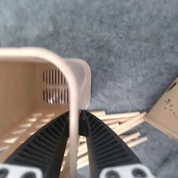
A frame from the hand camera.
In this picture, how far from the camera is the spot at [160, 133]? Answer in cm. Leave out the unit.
20.5

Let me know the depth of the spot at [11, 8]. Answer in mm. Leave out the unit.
194

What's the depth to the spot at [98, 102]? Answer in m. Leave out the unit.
0.203

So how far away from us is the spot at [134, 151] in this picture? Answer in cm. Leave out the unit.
21.3

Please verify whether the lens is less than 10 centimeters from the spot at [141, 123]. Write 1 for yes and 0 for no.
0

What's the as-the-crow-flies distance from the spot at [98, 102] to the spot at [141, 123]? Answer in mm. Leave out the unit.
57

